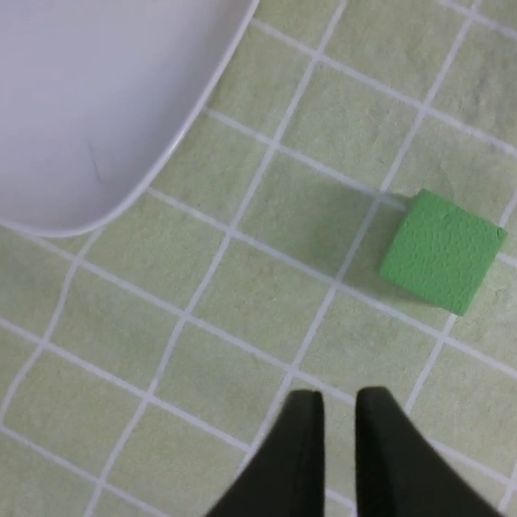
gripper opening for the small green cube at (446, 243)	3.4 centimeters
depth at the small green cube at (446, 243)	23.2 centimeters
